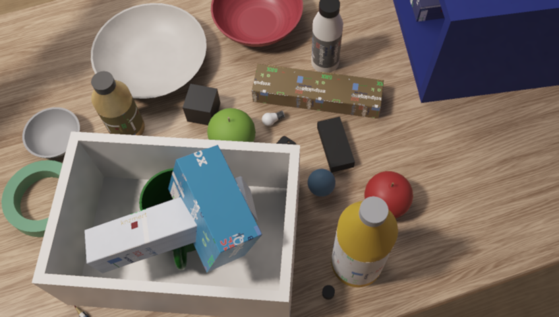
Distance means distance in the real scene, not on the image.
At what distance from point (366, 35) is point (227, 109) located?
0.923 ft

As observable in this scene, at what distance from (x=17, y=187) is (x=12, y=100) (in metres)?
0.169

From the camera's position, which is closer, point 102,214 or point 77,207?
point 77,207

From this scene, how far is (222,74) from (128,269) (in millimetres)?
338

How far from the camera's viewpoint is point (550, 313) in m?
1.710

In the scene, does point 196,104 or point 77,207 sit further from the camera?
point 196,104

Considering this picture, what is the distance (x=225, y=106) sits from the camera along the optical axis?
0.931m

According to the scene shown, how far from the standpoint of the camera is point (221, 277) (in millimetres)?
811

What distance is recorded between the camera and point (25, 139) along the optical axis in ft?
2.904

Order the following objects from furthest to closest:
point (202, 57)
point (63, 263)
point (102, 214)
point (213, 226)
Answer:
point (202, 57) → point (102, 214) → point (63, 263) → point (213, 226)

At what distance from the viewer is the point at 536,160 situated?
2.881 feet

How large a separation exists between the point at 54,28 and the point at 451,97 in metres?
0.663

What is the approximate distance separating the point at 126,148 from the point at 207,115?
0.149 metres

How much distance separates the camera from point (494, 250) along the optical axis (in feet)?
2.694

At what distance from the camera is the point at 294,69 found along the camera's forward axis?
918 mm

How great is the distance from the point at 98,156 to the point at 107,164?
0.023m

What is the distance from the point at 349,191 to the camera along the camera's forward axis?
864mm

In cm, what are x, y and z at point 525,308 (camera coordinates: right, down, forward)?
(70.9, 43.0, 171.8)

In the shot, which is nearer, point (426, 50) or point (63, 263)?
point (63, 263)

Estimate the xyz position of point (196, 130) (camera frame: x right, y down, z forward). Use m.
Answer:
(-0.128, -0.043, 0.914)

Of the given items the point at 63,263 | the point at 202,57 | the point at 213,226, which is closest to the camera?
the point at 213,226

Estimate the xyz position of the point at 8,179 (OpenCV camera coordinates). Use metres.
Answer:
(-0.402, 0.032, 0.886)

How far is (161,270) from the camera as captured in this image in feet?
2.681
